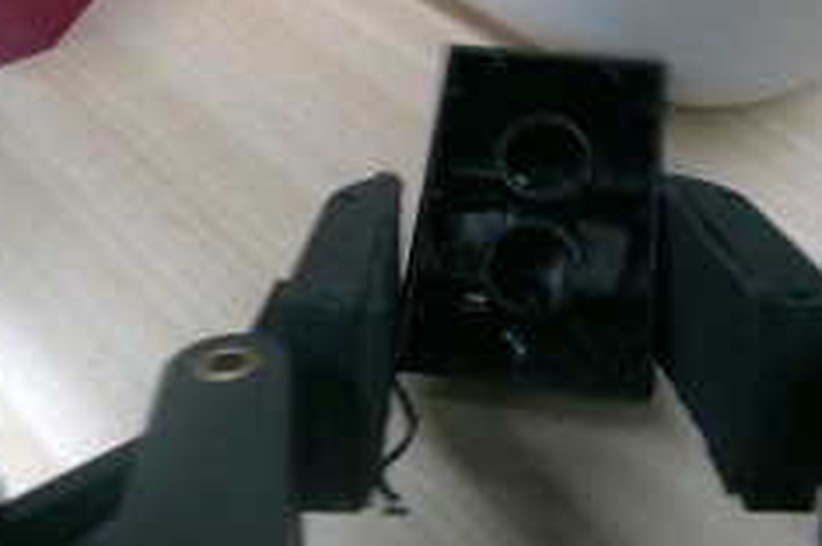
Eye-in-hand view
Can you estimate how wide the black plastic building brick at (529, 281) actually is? Roughly 2.8 cm.
